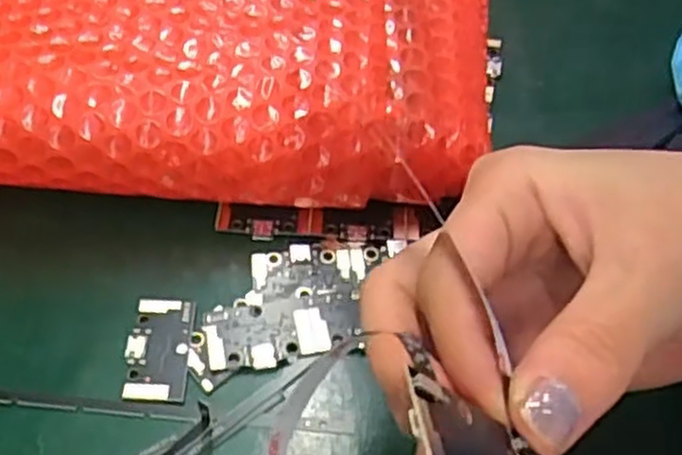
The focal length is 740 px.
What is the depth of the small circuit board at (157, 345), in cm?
25.9
